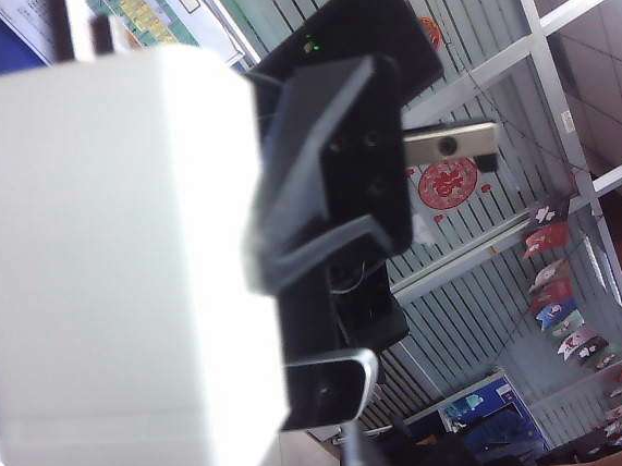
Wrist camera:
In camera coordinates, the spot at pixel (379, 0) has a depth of 213 millimeters.
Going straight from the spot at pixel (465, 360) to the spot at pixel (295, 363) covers 3224 millimeters.
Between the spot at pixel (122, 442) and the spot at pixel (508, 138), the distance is 2508 millimeters.
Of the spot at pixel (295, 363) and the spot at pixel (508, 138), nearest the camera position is the spot at pixel (295, 363).
